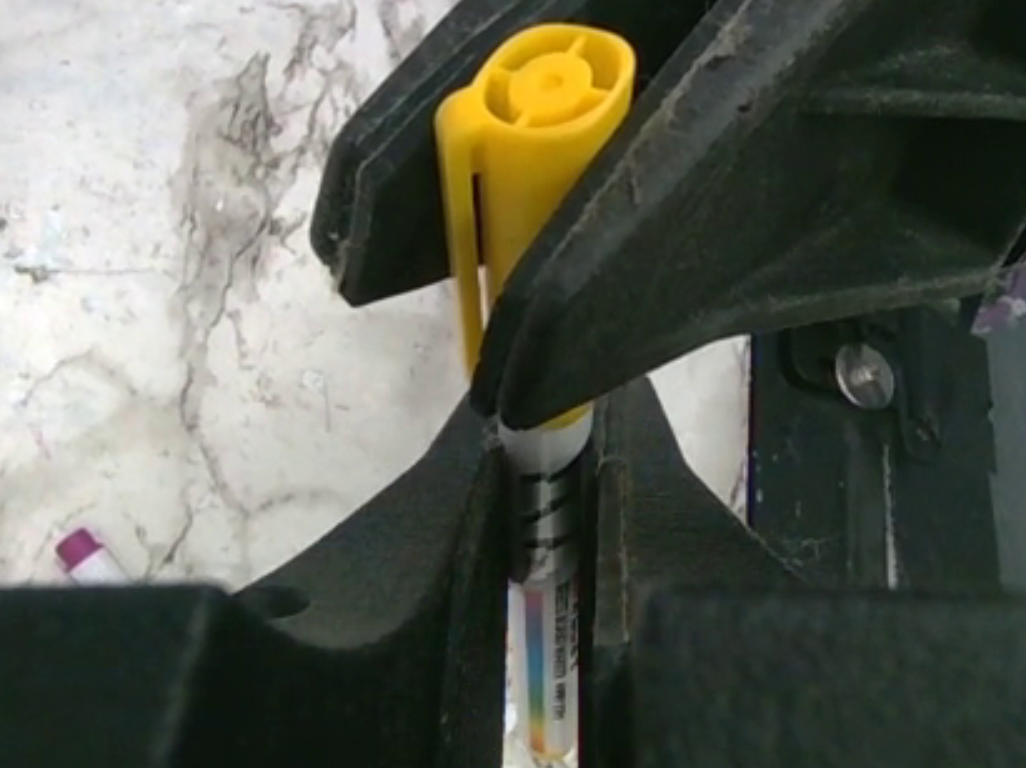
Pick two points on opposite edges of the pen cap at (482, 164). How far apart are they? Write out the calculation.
Physical size ~ 1.1 cm
Edges: (436, 137), (554, 208)
Size in pixels = sqrt((554 - 436)**2 + (208 - 137)**2) = 138 px
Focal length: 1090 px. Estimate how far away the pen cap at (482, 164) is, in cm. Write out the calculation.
Depth = focal length * physical size / size in pixels = 1090 * 1.1 / 138 = 8.7 cm
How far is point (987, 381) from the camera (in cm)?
48.8
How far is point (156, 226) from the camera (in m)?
0.331
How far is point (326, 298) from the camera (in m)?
0.348
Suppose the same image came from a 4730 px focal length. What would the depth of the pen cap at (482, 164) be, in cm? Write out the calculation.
Depth = focal length * physical size / size in pixels = 4730 * 1.1 / 138 = 37.7 cm
